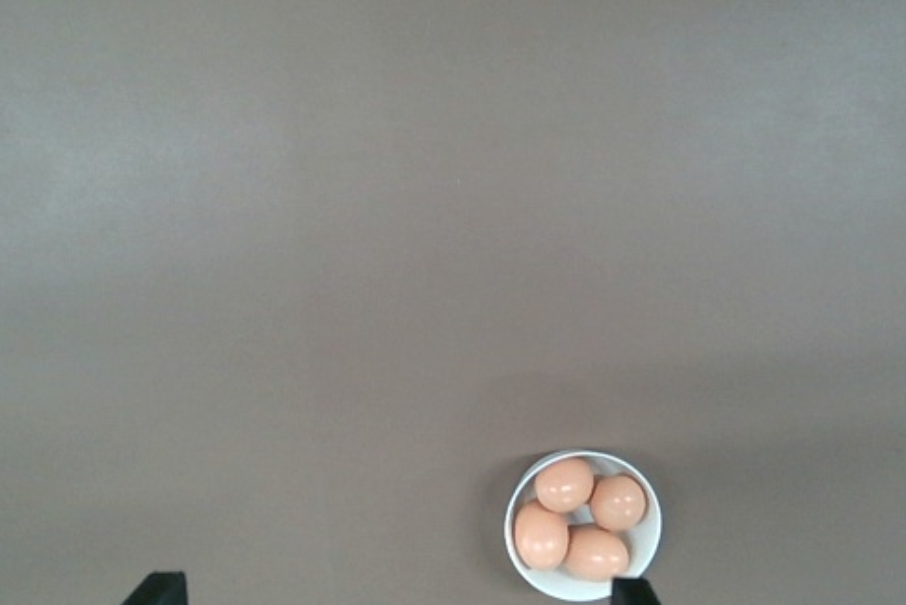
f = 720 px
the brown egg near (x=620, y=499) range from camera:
54.3 cm.
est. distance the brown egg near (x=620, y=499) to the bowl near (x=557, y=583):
8.3 cm.
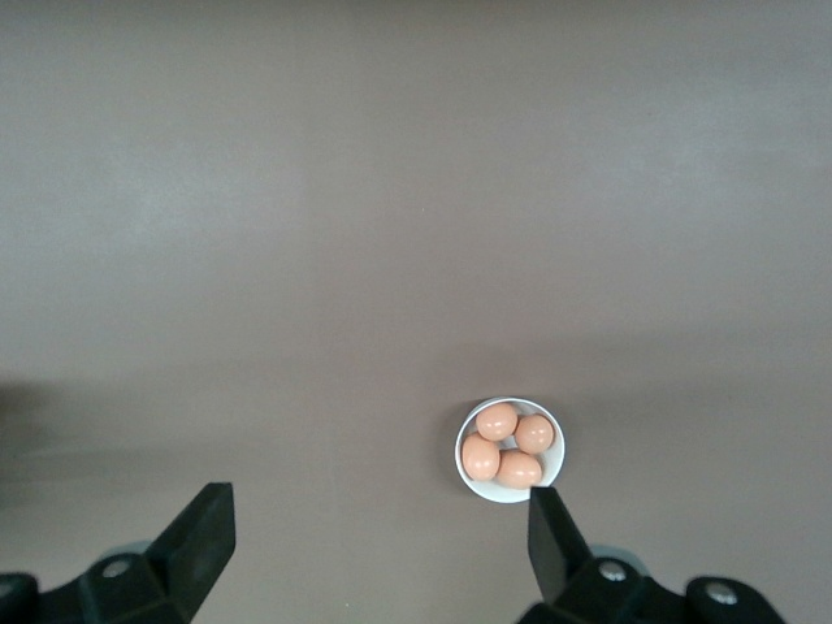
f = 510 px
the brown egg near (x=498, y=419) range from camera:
53.8 cm.
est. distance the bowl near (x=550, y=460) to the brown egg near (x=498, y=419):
8.1 cm.
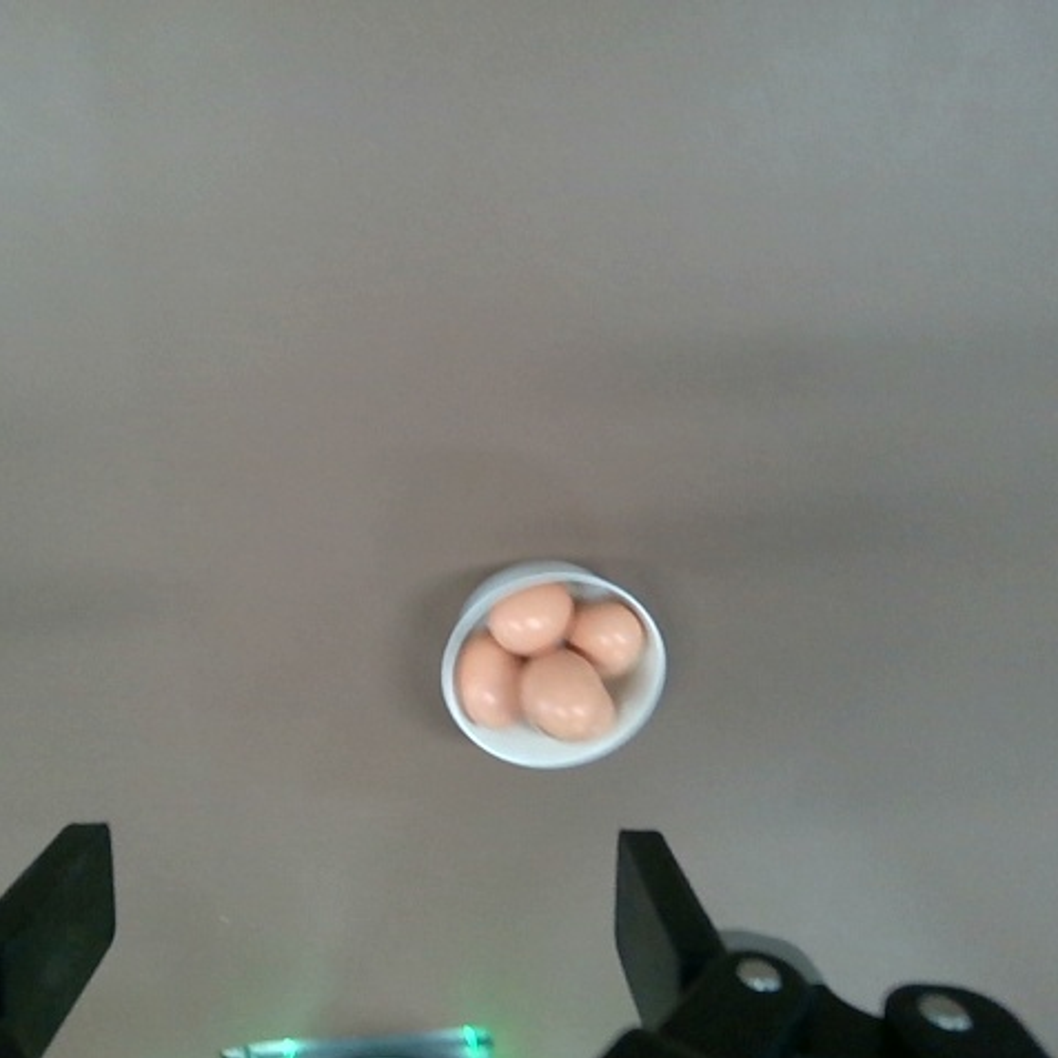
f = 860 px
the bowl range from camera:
48.8 cm.
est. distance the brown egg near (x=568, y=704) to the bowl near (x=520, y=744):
6.6 cm.
